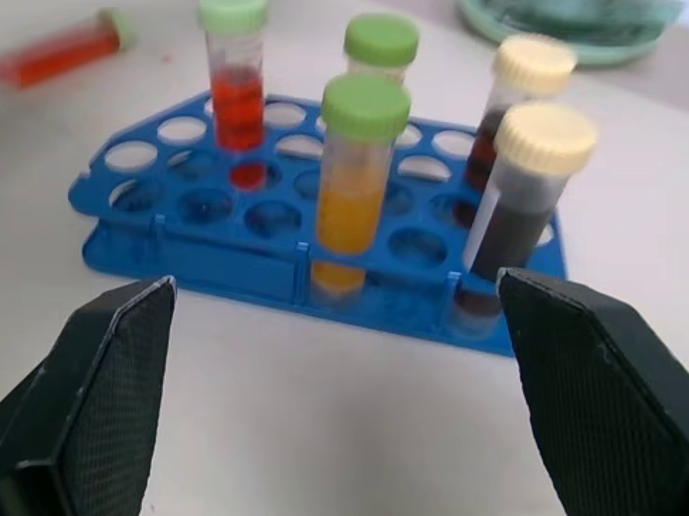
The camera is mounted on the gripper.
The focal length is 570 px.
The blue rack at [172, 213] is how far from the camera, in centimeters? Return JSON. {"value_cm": 26.7}
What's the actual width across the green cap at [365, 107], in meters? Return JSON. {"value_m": 0.032}
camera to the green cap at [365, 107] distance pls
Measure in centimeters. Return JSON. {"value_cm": 20.8}
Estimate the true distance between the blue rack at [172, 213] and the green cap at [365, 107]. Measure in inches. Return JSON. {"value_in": 4.3}
